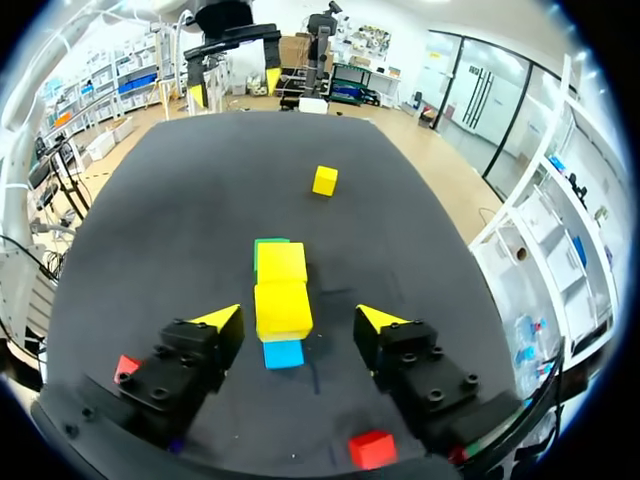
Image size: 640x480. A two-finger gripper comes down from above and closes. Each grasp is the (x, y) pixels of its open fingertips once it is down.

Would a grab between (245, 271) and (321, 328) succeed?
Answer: Yes

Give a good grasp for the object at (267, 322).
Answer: [[244, 301], [316, 300]]

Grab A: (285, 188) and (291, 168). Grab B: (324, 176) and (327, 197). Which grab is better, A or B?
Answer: B

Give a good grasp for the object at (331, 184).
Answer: [[308, 181], [340, 189]]

